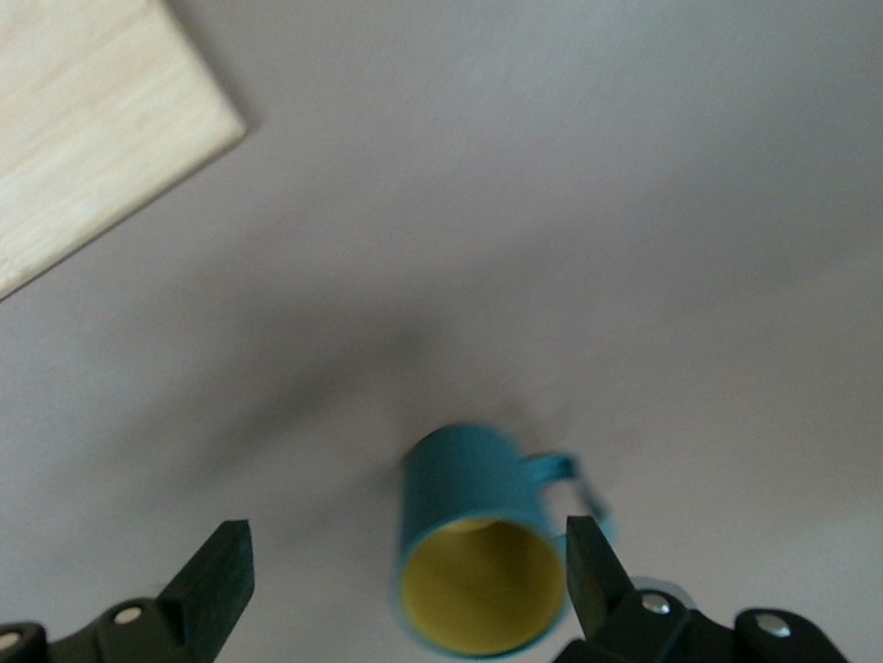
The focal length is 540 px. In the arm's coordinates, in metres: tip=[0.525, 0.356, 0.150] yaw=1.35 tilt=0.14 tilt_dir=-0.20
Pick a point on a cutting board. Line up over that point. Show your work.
Cutting board: pixel (115, 107)
Where the gripper would land: (422, 373)
Gap right in the picture: about -0.138 m
Gap up in the picture: about 0.140 m
Picture right, in the arm's axes = (cos(yaw), sin(yaw)) = (cos(1.35), sin(1.35)) = (0.219, 0.976)
Picture up, in the arm's axes = (-sin(yaw), cos(yaw)) = (-0.976, 0.219)
Move = gap right * picture right + gap up * picture up = -0.138 * (0.219, 0.976) + 0.140 * (-0.976, 0.219) = (-0.167, -0.104) m
Target = tip + move = (0.525, 0.356) + (-0.167, -0.104) = (0.358, 0.252) m
Length of the move = sqrt((-0.167)^2 + (-0.104)^2) = 0.197 m
Lined up before moving (within 0.02 m)? 0.197 >= 0.02, so no
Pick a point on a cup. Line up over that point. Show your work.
Cup: pixel (479, 590)
Where the gripper would land: (422, 373)
Gap right in the picture: about 0.028 m
Gap up in the picture: about -0.089 m
Picture right, in the arm's axes = (cos(yaw), sin(yaw)) = (cos(1.35), sin(1.35)) = (0.219, 0.976)
Picture up, in the arm's axes = (-sin(yaw), cos(yaw)) = (-0.976, 0.219)
Move = gap right * picture right + gap up * picture up = 0.028 * (0.219, 0.976) + (-0.089) * (-0.976, 0.219) = (0.093, 0.008) m
Target = tip + move = (0.525, 0.356) + (0.093, 0.008) = (0.618, 0.364) m
Length of the move = sqrt(0.093^2 + 0.008^2) = 0.093 m
Lined up before moving (within 0.02 m)? 0.093 >= 0.02, so no
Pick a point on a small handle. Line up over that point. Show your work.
Small handle: pixel (547, 468)
Where the gripper would land: (422, 373)
Gap right in the picture: about 0.072 m
Gap up in the picture: about -0.058 m
Picture right, in the arm's axes = (cos(yaw), sin(yaw)) = (cos(1.35), sin(1.35)) = (0.219, 0.976)
Picture up, in the arm's axes = (-sin(yaw), cos(yaw)) = (-0.976, 0.219)
Move = gap right * picture right + gap up * picture up = 0.072 * (0.219, 0.976) + (-0.058) * (-0.976, 0.219) = (0.072, 0.058) m
Target = tip + move = (0.525, 0.356) + (0.072, 0.058) = (0.597, 0.414) m
Length of the move = sqrt(0.072^2 + 0.058^2) = 0.092 m
Lined up before moving (within 0.02 m)? 0.092 >= 0.02, so no
